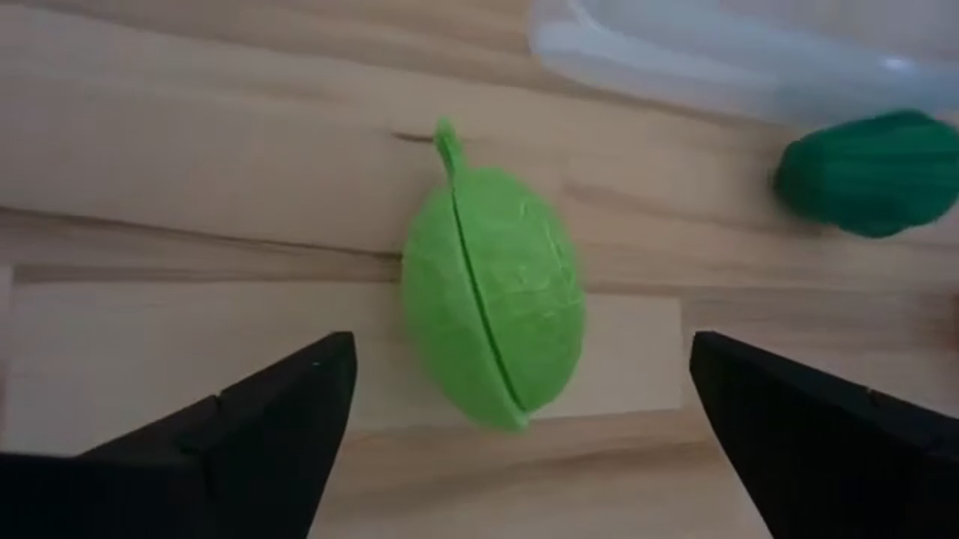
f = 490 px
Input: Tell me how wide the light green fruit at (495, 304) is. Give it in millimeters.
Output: around 47 millimeters
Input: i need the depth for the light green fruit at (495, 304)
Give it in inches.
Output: around 4.5 inches
